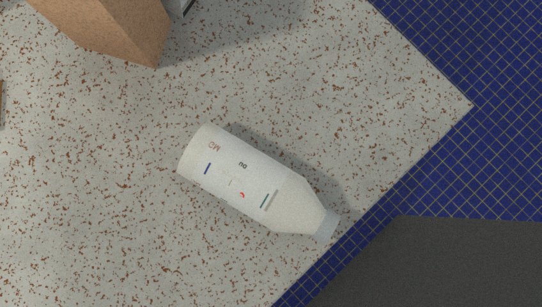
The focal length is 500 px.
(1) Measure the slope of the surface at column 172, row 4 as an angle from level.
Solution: About 80°
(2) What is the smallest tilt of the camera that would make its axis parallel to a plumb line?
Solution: About 6°
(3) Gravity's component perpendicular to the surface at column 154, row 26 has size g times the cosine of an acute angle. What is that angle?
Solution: About 90°
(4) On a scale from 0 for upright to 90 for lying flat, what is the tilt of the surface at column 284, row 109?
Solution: About 90°
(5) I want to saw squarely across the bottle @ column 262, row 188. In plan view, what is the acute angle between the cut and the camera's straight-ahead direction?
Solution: About 31°
